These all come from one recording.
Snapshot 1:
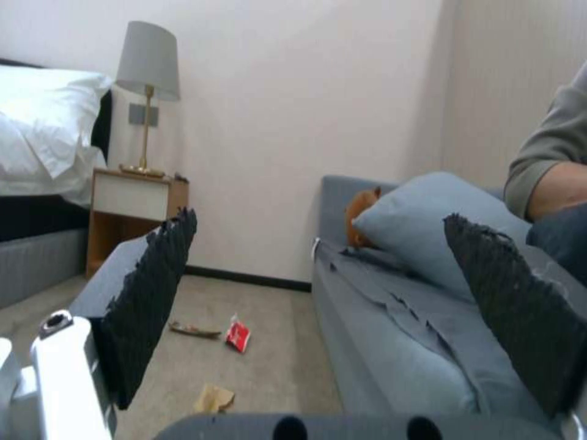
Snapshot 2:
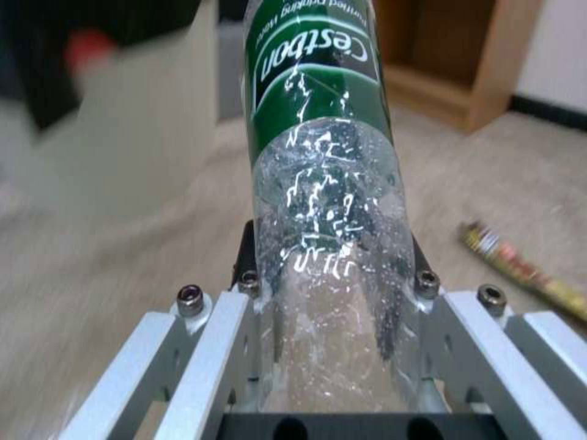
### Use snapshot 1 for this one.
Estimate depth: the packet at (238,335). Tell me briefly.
Depth: 1.16 m.

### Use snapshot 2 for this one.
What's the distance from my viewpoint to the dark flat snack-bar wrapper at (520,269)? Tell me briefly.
It's 0.45 m away.

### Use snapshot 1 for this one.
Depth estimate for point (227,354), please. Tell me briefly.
It's roughly 1.08 m from the lens.

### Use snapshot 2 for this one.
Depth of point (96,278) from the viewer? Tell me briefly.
0.42 m from the camera.

